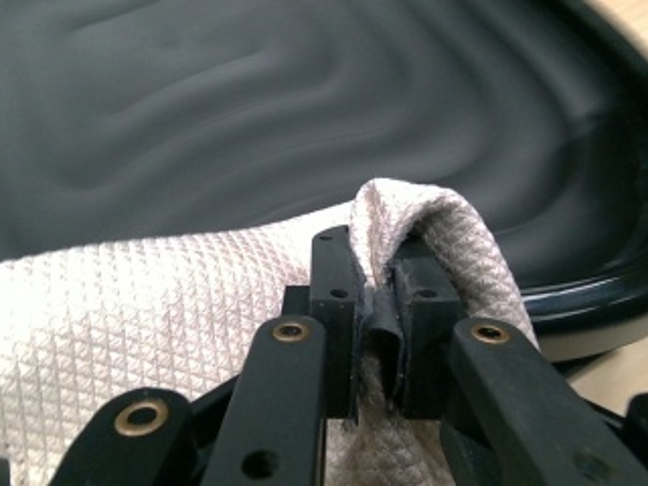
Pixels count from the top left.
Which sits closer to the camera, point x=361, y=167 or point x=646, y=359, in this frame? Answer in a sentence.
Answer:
Looking at point x=361, y=167 and point x=646, y=359, the camera sits closer to point x=361, y=167.
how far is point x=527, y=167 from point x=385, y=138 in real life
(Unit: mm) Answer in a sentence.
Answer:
Taking depth into account, point x=385, y=138 and point x=527, y=167 are 48 mm apart.
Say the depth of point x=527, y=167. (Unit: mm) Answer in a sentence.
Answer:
Measured from the camera, point x=527, y=167 is 144 mm away.
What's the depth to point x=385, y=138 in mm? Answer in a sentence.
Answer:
From the lens, point x=385, y=138 is about 146 mm away.
